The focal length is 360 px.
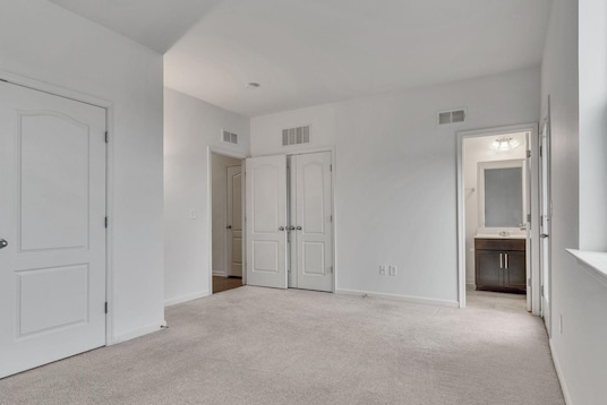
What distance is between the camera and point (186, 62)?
3.95m

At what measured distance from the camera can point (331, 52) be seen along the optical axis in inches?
146

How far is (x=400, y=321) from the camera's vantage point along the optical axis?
12.1 feet

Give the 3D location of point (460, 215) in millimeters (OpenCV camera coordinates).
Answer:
(1891, 159, 4275)

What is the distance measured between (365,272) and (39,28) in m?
4.16

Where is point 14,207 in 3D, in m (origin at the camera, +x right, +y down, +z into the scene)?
(-2.04, 0.04, 2.70)

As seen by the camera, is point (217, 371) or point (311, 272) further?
point (311, 272)

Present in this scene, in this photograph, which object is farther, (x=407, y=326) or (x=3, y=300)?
(x=407, y=326)

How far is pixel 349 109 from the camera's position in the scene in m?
5.15

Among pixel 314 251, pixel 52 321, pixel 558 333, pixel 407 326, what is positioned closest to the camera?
pixel 558 333

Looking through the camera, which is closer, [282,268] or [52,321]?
[52,321]

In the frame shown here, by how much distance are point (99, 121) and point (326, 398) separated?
9.39 ft

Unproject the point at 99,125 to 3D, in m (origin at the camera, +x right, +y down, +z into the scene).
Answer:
(-1.73, -0.66, 3.23)

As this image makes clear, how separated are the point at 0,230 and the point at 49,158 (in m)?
0.61

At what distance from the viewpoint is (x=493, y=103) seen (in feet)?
13.7

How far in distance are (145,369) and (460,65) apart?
13.5 ft

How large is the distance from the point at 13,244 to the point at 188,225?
2315mm

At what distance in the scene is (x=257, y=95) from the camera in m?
4.98

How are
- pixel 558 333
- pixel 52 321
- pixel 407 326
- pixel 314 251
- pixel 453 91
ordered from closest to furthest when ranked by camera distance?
pixel 558 333 → pixel 52 321 → pixel 407 326 → pixel 453 91 → pixel 314 251

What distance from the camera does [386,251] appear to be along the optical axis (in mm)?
4778

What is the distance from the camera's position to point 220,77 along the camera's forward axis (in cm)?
433

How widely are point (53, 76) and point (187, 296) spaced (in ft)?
9.61

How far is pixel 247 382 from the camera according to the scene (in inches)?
93.4
